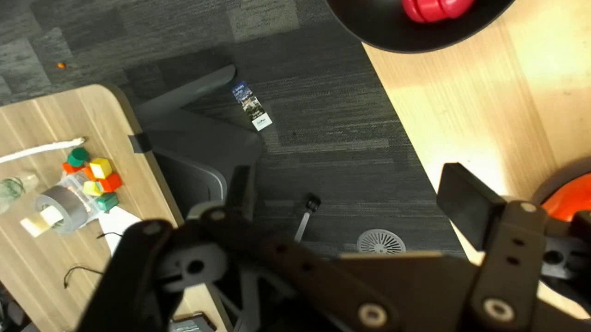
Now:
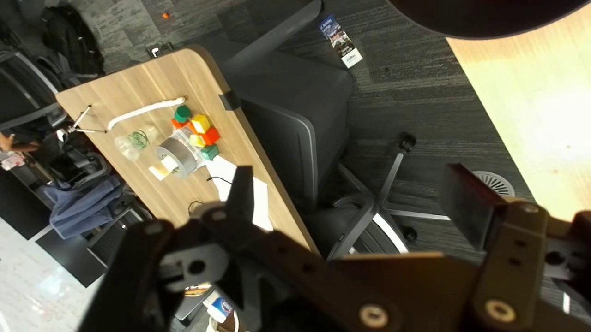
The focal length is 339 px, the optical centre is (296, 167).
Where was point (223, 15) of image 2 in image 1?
[131, 72]
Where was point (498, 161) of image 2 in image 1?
[391, 219]
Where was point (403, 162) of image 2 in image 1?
[309, 221]
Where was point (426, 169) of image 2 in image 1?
[330, 229]
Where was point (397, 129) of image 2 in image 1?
[303, 190]
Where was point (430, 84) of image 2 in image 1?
[331, 148]
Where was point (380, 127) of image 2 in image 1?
[288, 188]
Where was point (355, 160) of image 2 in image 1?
[262, 222]
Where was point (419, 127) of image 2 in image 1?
[323, 188]
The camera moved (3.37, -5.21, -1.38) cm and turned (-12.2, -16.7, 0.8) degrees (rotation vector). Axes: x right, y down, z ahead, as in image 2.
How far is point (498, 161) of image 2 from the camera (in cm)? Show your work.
Match in image 1: (391, 219)
Lens distortion: small
Corrected for the turn = (391, 219) rotated by (12.2, 16.7, -0.8) degrees = (510, 146)
Disparity in y = 146 - 161 = -15 px
Pixels from centre = 146 - 167 = -21 px
Depth = (focal length * move down - pixels from centre * move ahead) / disparity = (339 * (-5.21) - (-21) * (-1.38)) / (-15) = (-1766.19 - 28.98) / (-15) = -1795.17 / (-15) = 119.7 cm
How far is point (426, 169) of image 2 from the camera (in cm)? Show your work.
Match in image 1: (330, 229)
Lens distortion: small
Corrected for the turn = (330, 229) rotated by (12.2, 16.7, -0.8) degrees = (435, 156)
Disparity in y = 156 - 169 = -13 px
Pixels from centre = 156 - 167 = -11 px
Depth = (focal length * move down - pixels from centre * move ahead) / disparity = (339 * (-5.21) - (-11) * (-1.38)) / (-13) = (-1766.19 - 15.18) / (-13) = -1781.37 / (-13) = 137.0 cm
